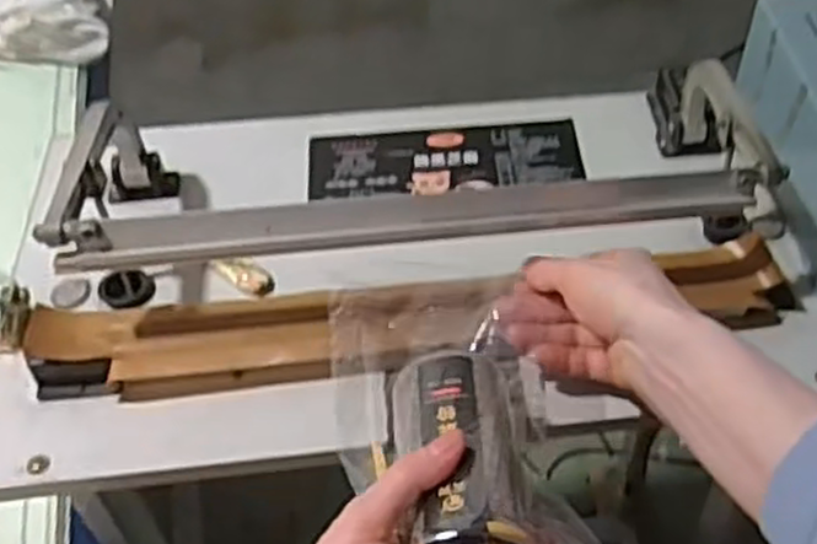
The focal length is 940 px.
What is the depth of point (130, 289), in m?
0.628
